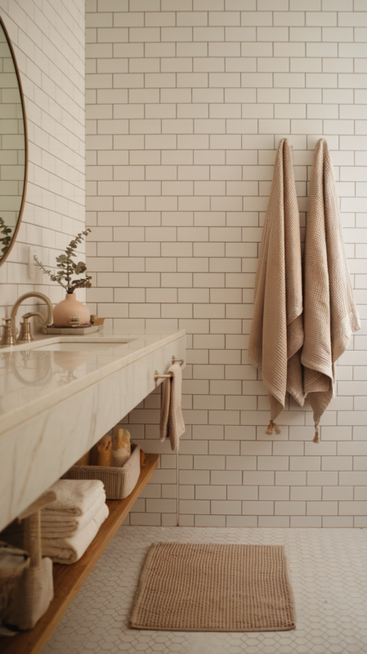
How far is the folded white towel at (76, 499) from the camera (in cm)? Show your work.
Edge pixels: (49, 489), (104, 490)
True size ≈ 16.2 cm
Size in pixels = √((104 − 49)² + (490 − 489)²) = 55 px
Focal length ≈ 480 px
Depth = focal length × true size / size in pixels = 480 × 16.2 / 55 = 141.4 cm
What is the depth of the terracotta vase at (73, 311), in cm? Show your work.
Edge pixels: (53, 312), (89, 312)
True size ≈ 14.8 cm
Size in pixels = 89 − 53 = 36 px
Depth = focal length × true size / size in pixels = 480 × 14.8 / 36 = 197.3 cm
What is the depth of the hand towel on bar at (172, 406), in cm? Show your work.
Edge pixels: (175, 360), (175, 451)
True size ≈ 37.1 cm
Size in pixels = 451 − 360 = 91 px
Depth = focal length × true size / size in pixels = 480 × 37.1 / 91 = 195.7 cm
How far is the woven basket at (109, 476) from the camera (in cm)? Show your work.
Edge pixels: (62, 478), (140, 449)
True size ≈ 32.2 cm
Size in pixels = √((140 − 62)² + (478 − 449)²) = 83 px
Depth = focal length × true size / size in pixels = 480 × 32.2 / 83 = 186.2 cm
